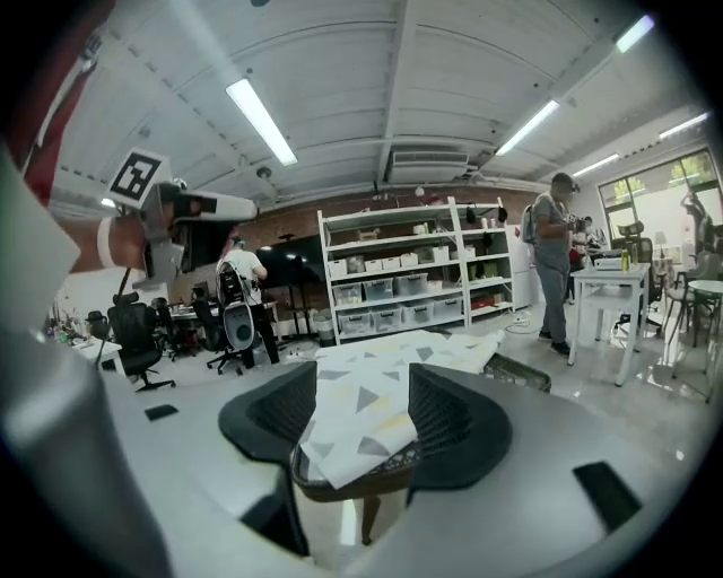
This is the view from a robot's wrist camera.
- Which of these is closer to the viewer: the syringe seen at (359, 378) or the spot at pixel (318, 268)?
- Not visible
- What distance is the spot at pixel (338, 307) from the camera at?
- 7.8 ft
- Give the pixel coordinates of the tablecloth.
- (384, 362)
